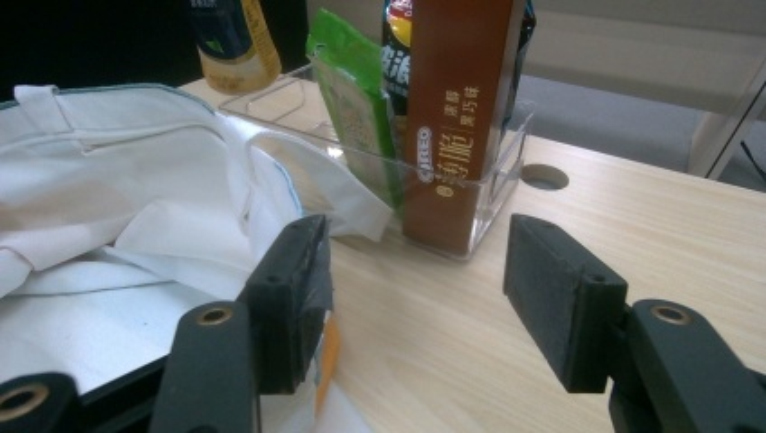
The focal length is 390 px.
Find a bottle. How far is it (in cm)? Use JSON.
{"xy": [235, 44], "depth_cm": 28.1}
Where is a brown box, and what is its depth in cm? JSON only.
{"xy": [467, 31], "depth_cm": 20.8}
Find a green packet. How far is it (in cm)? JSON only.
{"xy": [344, 55], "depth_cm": 26.7}
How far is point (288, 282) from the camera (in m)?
0.071
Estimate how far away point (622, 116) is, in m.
1.920
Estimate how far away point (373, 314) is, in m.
0.273
